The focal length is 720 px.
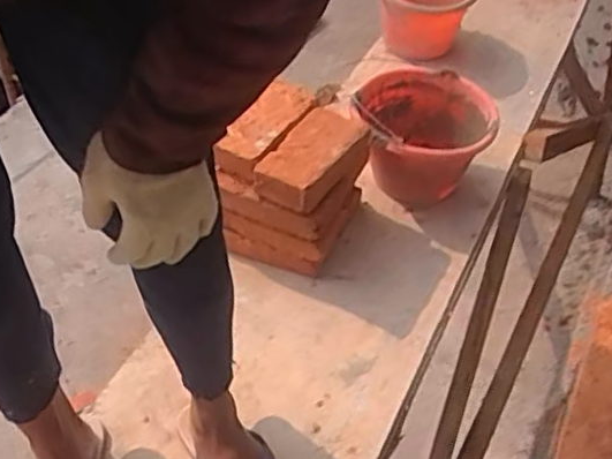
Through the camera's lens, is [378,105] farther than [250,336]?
Yes

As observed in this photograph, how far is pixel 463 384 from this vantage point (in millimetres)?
1365

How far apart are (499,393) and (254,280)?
60.2cm

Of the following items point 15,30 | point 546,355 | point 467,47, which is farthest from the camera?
point 546,355

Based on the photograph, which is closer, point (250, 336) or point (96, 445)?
point (96, 445)

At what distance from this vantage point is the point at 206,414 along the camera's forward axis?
2.947ft

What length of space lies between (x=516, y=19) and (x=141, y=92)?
1.427 m

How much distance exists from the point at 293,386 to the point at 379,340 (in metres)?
0.155

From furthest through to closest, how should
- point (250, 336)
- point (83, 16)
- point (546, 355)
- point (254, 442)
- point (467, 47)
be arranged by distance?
point (546, 355) → point (467, 47) → point (250, 336) → point (254, 442) → point (83, 16)

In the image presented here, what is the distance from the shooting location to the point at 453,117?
4.280ft

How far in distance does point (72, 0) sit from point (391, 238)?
848 millimetres

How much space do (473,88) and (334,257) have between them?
38.6 centimetres

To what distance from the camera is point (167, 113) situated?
1.769 ft

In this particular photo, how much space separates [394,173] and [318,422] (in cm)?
50.3

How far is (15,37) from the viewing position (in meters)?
0.593

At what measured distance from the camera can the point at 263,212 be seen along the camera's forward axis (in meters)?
1.132

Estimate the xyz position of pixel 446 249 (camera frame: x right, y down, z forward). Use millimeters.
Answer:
(243, 35, 1252)

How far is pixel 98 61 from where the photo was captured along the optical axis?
0.544 metres

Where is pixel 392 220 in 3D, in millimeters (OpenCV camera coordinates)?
(155, -15, 1296)

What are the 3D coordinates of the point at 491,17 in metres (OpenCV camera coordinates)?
(0.451, -0.514, 1.764)

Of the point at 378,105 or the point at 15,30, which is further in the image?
the point at 378,105

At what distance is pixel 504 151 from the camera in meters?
1.418

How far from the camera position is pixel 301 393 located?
1.045m
